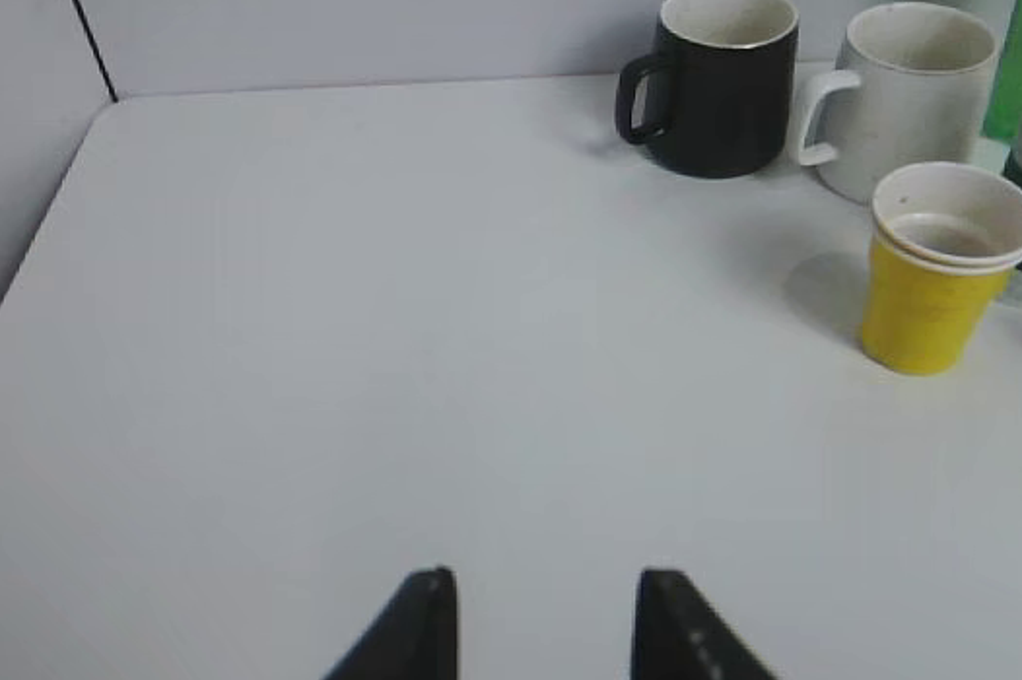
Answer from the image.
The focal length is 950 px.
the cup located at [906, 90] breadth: 10 cm
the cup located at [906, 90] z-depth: 52 cm
